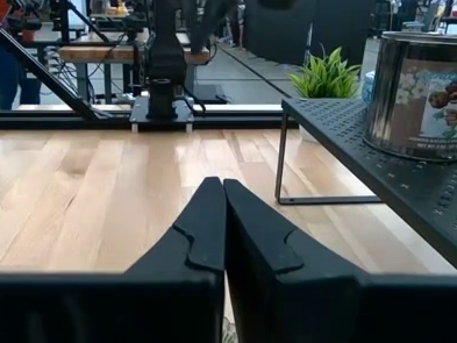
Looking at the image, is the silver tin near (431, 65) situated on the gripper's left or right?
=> From what I can see, right.
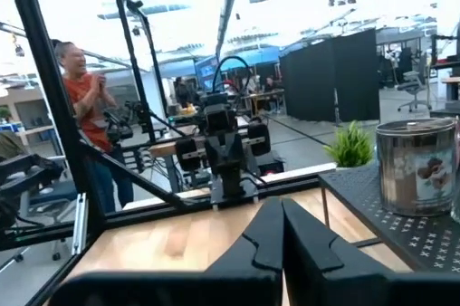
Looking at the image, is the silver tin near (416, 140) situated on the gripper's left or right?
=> From what I can see, right.
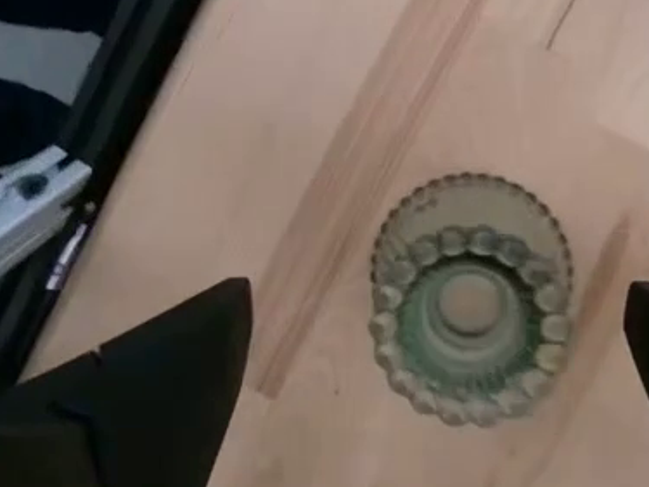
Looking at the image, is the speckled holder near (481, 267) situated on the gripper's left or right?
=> From what I can see, right.
